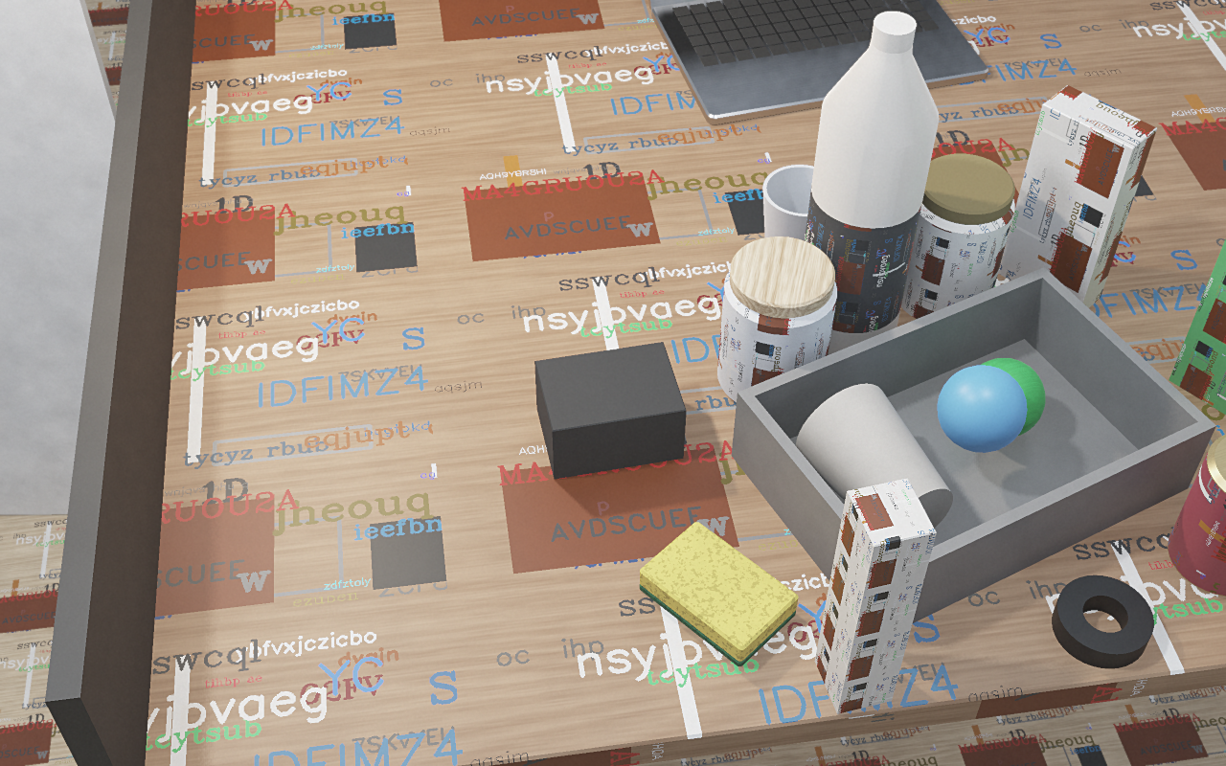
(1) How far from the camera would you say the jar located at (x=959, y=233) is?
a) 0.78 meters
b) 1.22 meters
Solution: b)
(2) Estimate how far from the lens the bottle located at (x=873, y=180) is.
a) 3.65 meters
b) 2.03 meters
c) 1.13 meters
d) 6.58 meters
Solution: c)
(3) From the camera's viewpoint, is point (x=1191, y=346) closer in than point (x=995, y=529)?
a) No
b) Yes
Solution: a)
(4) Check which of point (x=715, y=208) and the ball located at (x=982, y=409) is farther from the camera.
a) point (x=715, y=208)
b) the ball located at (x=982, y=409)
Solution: a)
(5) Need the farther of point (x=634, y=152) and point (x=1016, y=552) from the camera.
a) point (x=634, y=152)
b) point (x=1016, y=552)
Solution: a)
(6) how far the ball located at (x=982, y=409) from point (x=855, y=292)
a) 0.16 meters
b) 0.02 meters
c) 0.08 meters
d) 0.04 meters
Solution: a)
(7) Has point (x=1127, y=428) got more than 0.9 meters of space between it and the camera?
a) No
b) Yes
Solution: b)
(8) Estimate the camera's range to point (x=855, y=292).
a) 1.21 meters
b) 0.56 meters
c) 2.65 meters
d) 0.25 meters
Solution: a)
